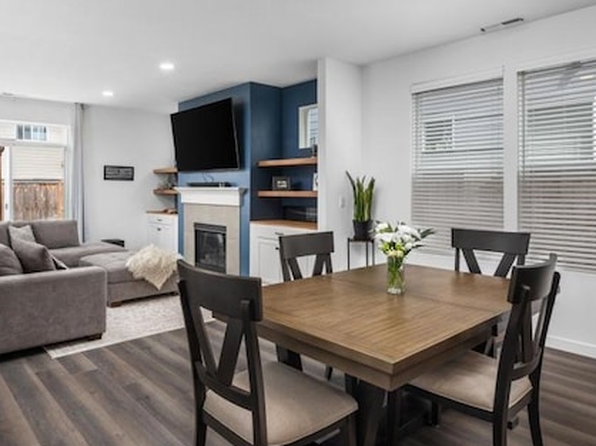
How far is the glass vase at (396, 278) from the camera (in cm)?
223.0
